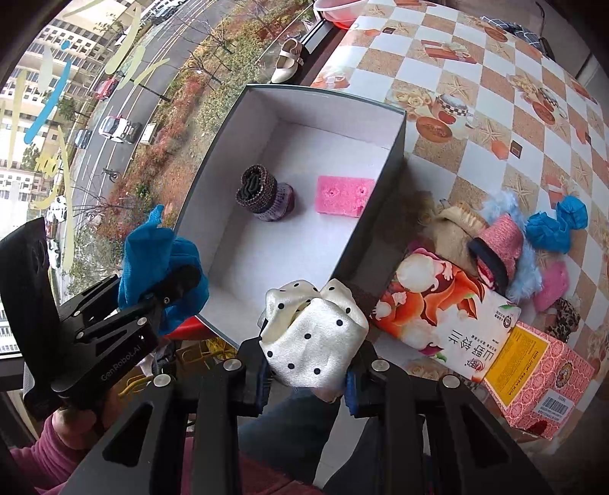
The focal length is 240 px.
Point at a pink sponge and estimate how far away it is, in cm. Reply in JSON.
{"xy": [344, 195], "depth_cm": 26.6}
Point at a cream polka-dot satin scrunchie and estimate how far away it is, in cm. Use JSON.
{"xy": [313, 335], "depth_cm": 8.2}
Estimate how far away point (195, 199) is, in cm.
26.7
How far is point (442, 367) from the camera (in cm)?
24.2
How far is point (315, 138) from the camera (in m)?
0.302
